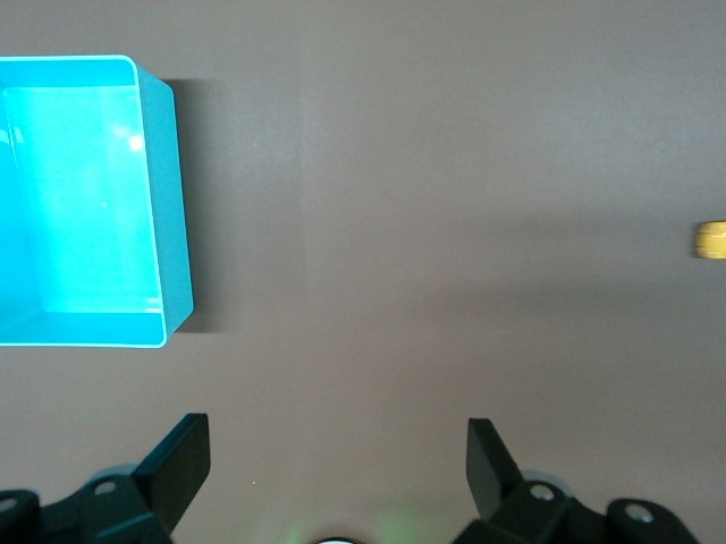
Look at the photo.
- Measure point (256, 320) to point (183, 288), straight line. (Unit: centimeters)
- About 10.5cm, straight-line.
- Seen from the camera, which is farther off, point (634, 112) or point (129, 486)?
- Point (634, 112) is further away.
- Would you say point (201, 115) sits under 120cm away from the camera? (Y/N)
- Y
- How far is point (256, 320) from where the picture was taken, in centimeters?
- It's 61.1cm away.
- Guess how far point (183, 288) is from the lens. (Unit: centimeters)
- 57.1cm.
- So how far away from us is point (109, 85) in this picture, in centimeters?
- It's about 54.7cm away.
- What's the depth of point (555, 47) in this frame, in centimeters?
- The camera is 51.8cm from point (555, 47).
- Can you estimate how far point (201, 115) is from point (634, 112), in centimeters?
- About 53.6cm apart.
